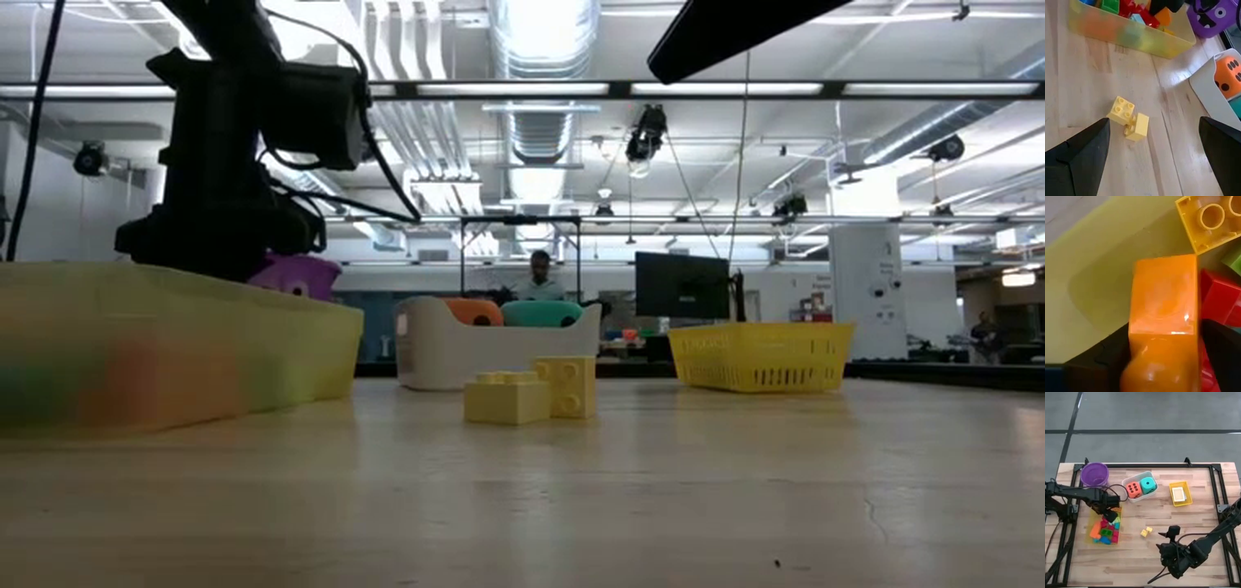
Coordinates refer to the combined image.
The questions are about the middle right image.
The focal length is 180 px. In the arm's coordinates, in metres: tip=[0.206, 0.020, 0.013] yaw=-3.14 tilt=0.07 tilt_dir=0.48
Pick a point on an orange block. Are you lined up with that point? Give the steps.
Orange block: at (1163, 321)
Going straight down, the gripper lands at: (1171, 326)
Error right in the image ≈ -0.005 m
Error up in the image ≈ 0.020 m
Image right, in the arm's axes = (cos(yaw), sin(yaw)) = (cos(-3.14), sin(-3.14)) = (-1.000, -0.002)
Image up, in the arm's axes = (-sin(yaw), cos(yaw)) = (0.002, -1.000)
Move = error right × image right + error up × image up = -0.005 × (-1.000, -0.002) + 0.020 × (0.002, -1.000) = (0.005, -0.020) m
New position = tip + move = (0.206, 0.020) + (0.005, -0.020) = (0.211, 0.000) m
Distance to move = √(0.005² + (-0.020)²) = 0.021 m
Lined up (within 0.02 m)? 0.021 ≥ 0.02, so no
